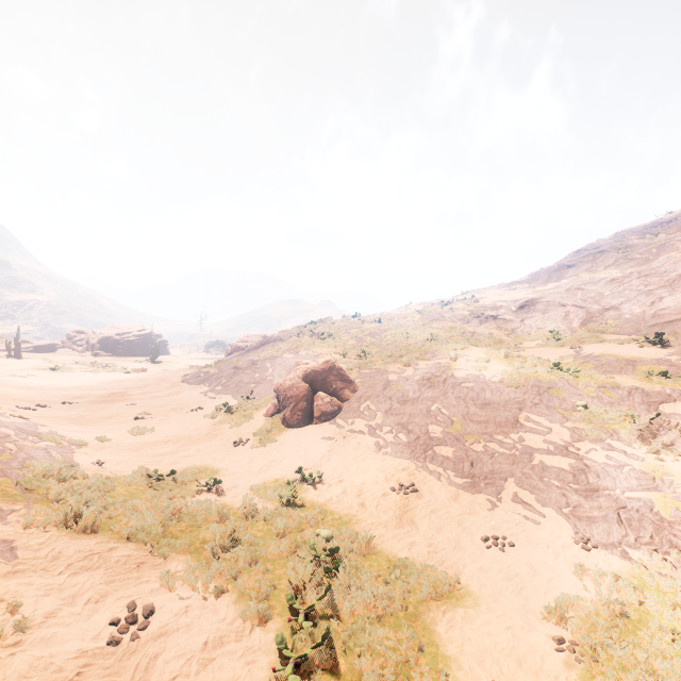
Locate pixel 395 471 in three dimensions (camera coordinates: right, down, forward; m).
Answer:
(1.70, 4.07, 10.55)

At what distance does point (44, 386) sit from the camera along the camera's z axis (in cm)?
2347

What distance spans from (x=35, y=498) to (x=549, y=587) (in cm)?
1011

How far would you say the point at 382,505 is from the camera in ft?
29.4

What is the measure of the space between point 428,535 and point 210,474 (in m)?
6.76

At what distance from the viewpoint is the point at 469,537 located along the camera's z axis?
7684 mm

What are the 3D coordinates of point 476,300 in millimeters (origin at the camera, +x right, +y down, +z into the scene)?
(10434, -3069, 26188)

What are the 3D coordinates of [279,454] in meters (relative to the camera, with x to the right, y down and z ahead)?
(-2.19, 4.09, 12.17)

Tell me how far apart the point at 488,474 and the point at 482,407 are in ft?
10.4

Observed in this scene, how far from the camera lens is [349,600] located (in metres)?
5.77

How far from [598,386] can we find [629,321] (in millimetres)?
9595

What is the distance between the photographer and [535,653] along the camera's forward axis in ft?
16.4

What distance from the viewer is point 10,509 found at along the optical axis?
6293 millimetres

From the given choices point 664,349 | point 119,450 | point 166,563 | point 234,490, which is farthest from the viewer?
point 664,349

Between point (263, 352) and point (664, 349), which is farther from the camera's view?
point (263, 352)

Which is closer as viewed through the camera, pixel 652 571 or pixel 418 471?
pixel 652 571

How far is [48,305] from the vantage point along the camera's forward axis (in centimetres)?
7925

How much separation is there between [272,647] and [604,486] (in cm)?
820

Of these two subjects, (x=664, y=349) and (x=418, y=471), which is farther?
(x=664, y=349)

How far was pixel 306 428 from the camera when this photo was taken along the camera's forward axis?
14.1m

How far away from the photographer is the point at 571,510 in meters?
7.98

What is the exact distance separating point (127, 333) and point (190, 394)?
42.4 m

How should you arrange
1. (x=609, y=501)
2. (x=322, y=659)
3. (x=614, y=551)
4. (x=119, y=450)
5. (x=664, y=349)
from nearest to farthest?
(x=322, y=659)
(x=614, y=551)
(x=609, y=501)
(x=119, y=450)
(x=664, y=349)
